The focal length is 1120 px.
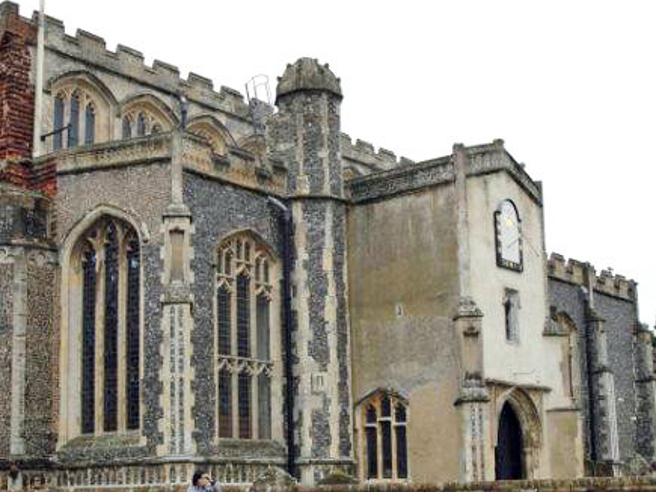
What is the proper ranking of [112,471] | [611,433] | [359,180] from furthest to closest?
[611,433], [359,180], [112,471]

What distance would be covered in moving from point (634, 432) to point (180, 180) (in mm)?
19674

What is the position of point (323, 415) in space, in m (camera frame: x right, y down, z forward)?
(-0.09, 3.32, 21.86)

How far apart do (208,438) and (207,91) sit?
39.6 feet

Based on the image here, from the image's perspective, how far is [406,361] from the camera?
22215 millimetres

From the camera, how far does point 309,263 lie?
22654 millimetres

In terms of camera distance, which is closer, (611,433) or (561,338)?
(561,338)

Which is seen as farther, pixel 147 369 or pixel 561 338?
pixel 561 338

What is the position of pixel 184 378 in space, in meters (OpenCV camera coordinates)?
(-2.50, 2.30, 19.46)

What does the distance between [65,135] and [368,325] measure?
8.27m

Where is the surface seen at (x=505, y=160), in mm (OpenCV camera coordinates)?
(3750, -1793, 23770)

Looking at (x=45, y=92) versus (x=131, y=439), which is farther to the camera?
(x=45, y=92)

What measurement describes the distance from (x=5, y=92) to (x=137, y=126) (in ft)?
13.8

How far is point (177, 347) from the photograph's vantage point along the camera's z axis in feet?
63.8

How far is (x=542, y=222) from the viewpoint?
1001 inches

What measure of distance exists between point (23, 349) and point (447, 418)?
8086 mm

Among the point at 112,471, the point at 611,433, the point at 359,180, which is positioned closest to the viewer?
the point at 112,471

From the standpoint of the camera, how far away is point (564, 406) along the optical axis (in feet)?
79.0

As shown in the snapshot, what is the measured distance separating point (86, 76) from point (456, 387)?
11.1 m

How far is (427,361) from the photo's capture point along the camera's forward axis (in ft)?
72.2

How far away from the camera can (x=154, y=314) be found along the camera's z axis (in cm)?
2002

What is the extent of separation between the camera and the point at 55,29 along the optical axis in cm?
2481

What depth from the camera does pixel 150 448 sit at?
63.8ft
